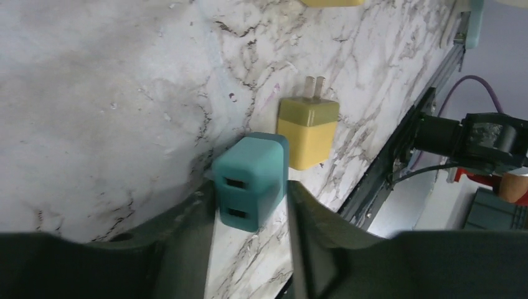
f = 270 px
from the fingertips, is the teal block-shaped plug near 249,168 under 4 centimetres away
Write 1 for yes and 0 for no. 1
